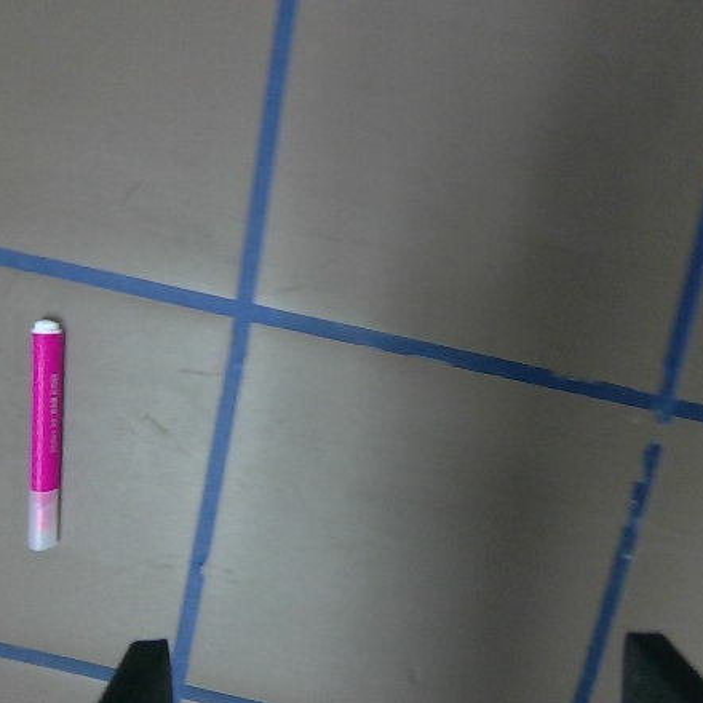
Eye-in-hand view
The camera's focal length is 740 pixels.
1. Give the fingertip-relative position of the magenta pen at column 48, row 336, gripper frame. (in cm) Roughly is fine. Use signs: + is left and down and forward.
(17, -6, 26)
